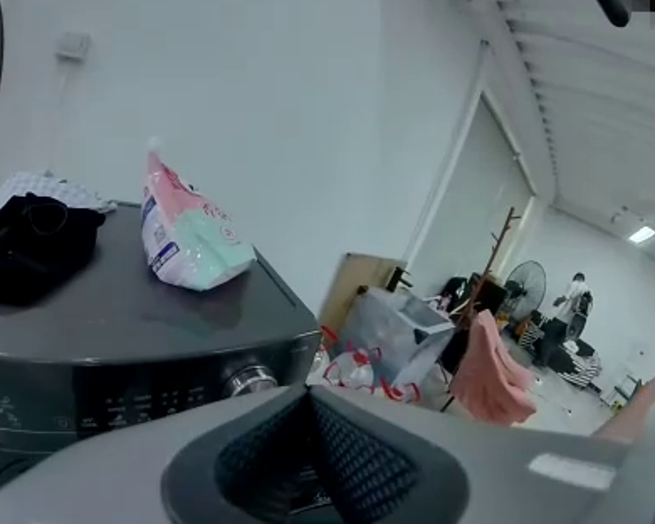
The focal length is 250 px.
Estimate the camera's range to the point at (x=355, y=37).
854 mm
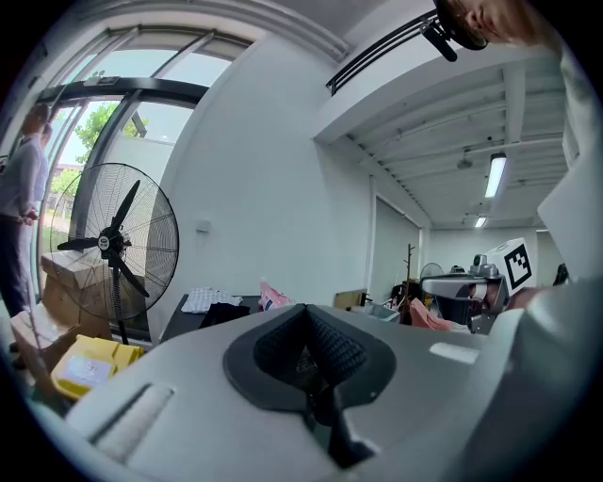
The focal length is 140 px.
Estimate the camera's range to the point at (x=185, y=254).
780 mm
